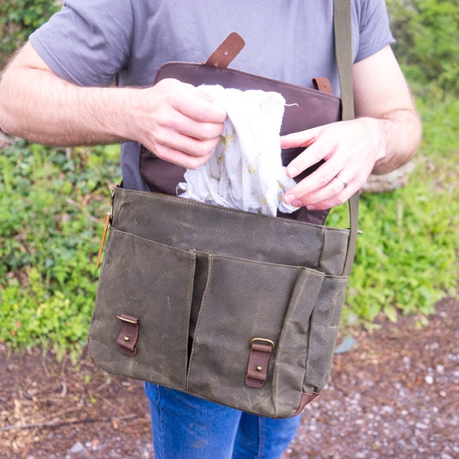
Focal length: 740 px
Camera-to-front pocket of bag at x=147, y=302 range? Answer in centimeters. Depth: 115 cm.
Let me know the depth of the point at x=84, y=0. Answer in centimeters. Approximately 108 cm.
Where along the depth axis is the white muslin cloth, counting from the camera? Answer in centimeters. 101 cm from the camera.
